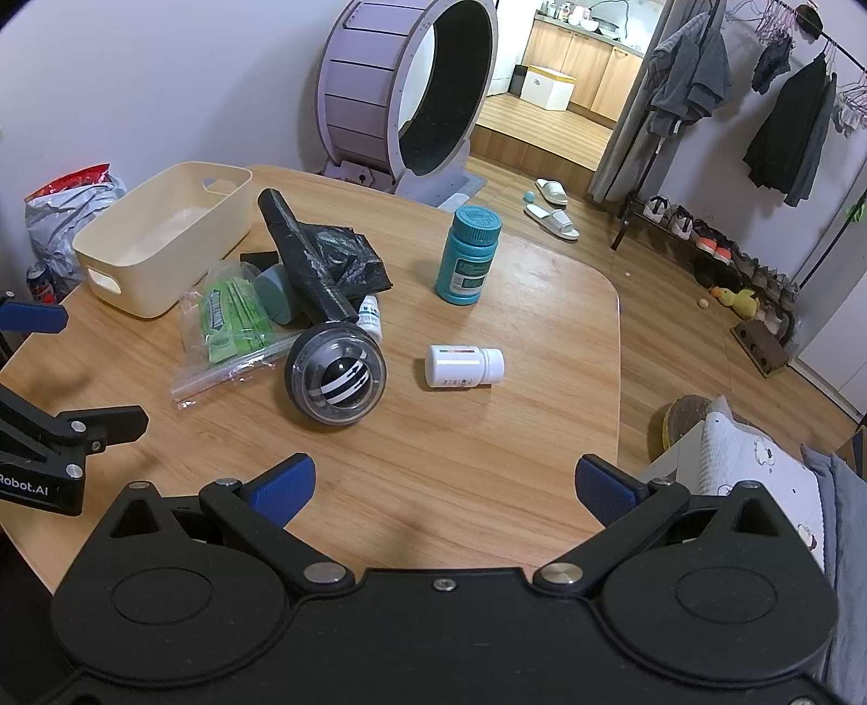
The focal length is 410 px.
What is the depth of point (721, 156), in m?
1.409
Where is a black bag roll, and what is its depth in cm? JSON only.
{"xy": [304, 255], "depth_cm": 29.8}
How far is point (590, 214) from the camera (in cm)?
181.5
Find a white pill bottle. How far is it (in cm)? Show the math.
Pixel: (464, 366)
Endpoints: (425, 366), (504, 366)
Size in pixels = 504 - 425 = 79 px
True size ≈ 6.3 cm
Distance from the camera = focal length × true size / size in pixels = 410 × 6.3 / 79 = 32.7 cm
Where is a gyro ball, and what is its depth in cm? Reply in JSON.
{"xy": [336, 377], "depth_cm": 24.9}
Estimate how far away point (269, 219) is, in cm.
30.7
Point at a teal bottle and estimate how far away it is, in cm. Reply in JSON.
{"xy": [469, 255], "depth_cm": 35.4}
